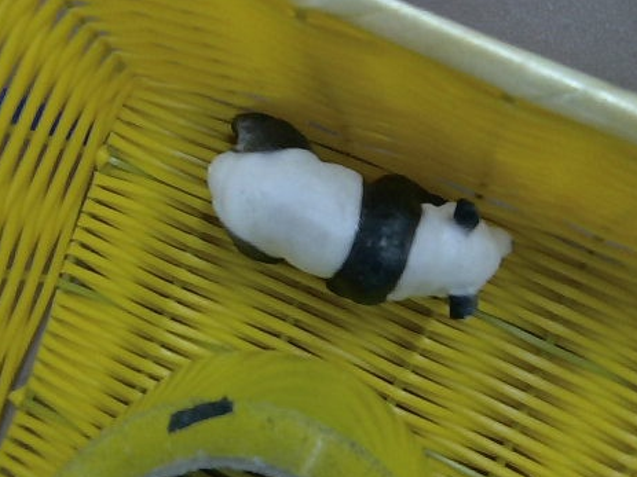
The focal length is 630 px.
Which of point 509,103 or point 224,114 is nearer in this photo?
point 509,103

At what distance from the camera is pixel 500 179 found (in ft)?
0.560

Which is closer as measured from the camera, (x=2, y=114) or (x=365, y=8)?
(x=365, y=8)

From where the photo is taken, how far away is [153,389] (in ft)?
0.599

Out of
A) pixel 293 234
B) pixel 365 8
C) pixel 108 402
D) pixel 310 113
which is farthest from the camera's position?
pixel 108 402

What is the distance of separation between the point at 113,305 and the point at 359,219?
0.093 m

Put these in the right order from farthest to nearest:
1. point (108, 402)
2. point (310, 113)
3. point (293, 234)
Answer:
point (108, 402) → point (310, 113) → point (293, 234)

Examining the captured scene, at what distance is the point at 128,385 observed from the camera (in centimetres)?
20.2

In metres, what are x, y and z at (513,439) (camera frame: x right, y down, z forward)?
(0.059, 0.061, 0.193)

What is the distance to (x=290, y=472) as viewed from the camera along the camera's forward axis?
0.484ft

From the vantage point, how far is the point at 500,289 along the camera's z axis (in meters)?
0.191

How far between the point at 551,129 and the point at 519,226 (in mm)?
54

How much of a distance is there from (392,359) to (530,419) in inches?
1.74

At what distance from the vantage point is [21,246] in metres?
0.189

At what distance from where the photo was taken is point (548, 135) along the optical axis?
14.1 cm

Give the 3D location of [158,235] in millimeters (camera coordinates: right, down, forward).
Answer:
(-51, -1, 202)

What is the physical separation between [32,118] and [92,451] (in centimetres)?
9.3

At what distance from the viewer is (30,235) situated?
19.0 centimetres

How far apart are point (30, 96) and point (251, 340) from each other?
3.82 inches

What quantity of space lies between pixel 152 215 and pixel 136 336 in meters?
0.039

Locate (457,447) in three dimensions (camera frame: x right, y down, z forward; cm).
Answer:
(4.2, 6.4, 19.6)

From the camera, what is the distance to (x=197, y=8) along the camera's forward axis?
6.17 inches
